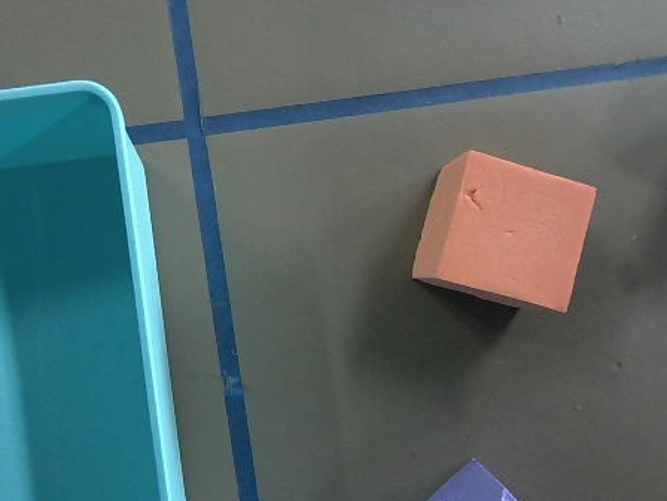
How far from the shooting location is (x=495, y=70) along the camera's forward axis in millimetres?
380

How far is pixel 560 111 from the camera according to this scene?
1.257ft

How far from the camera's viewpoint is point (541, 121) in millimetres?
382

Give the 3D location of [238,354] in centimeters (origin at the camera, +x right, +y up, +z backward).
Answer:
(-4.9, -5.4, -36.2)

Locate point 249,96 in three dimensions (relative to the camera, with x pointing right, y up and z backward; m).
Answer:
(-0.045, 0.082, -0.365)

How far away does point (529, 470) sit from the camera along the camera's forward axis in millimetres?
377

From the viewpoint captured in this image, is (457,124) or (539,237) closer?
(539,237)

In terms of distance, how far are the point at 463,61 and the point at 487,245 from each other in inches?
4.64

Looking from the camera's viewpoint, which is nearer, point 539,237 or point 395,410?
point 539,237

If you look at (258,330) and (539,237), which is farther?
(258,330)

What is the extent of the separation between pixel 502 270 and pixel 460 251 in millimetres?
21

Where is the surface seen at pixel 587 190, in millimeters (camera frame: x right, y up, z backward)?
(117, 28, -322)

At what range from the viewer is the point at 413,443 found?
0.37 meters

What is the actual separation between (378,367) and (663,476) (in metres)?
0.17

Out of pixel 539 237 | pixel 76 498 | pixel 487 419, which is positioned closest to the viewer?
pixel 539 237

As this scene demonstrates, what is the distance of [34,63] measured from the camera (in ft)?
1.16

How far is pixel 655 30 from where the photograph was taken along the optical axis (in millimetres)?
390

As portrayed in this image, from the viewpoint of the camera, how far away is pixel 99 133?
0.31 meters

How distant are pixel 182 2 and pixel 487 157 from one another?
0.18 meters

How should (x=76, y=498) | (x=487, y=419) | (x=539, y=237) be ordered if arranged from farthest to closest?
(x=487, y=419), (x=76, y=498), (x=539, y=237)

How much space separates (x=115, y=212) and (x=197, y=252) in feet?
0.15

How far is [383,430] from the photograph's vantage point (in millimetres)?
369

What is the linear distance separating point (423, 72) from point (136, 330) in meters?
0.20
